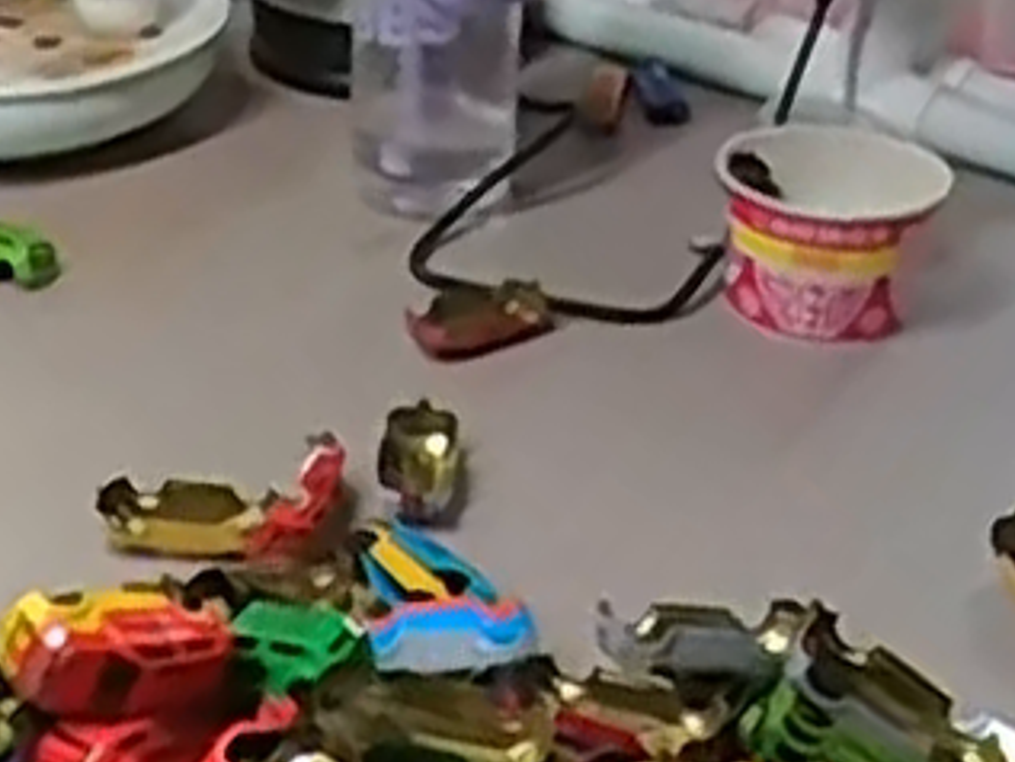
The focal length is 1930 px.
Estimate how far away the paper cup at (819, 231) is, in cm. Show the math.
Edges: (715, 174), (955, 176)
Physical size: about 10.3 cm
Size in pixels = sqrt((955 - 715)^2 + (176 - 174)^2) = 240 px
Distance = focal length * physical size / size in pixels = 1930 * 10.3 / 240 = 82.8 cm
